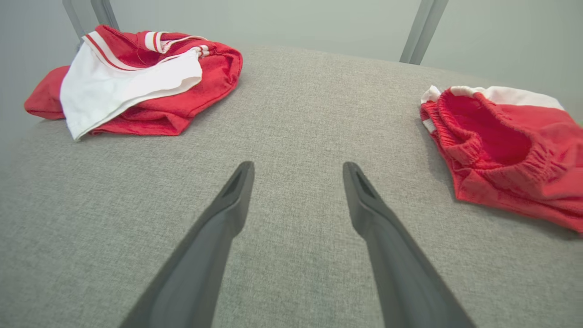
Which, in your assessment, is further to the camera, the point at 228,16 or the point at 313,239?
the point at 228,16

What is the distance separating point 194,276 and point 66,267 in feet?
0.473

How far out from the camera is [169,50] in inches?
10.44

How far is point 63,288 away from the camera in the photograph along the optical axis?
12.7cm

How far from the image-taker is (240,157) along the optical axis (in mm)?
195

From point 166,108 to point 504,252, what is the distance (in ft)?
0.970

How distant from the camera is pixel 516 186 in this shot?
145 millimetres

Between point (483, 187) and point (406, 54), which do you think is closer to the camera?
point (483, 187)

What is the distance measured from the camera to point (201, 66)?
237 mm

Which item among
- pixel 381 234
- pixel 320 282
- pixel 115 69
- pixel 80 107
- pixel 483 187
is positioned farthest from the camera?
pixel 115 69

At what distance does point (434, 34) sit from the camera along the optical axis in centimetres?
61.9

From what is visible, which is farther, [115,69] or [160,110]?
[115,69]

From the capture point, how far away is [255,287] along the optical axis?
0.439 ft

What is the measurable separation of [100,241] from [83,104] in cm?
14.1

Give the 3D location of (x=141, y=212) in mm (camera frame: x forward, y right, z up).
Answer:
(158, -109, -41)

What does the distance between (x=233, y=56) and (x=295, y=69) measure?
9.9 centimetres

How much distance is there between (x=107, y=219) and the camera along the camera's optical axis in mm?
154

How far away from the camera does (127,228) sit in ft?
0.495

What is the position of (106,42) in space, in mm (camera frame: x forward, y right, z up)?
(246, -213, 132)

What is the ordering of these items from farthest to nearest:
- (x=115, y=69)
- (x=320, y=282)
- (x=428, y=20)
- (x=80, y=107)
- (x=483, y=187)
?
(x=428, y=20) > (x=115, y=69) > (x=80, y=107) > (x=483, y=187) > (x=320, y=282)

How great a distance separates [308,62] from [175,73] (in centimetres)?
20.3

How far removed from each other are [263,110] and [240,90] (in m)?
0.051

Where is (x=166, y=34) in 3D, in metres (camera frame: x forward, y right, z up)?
(0.272, -0.156, 0.153)
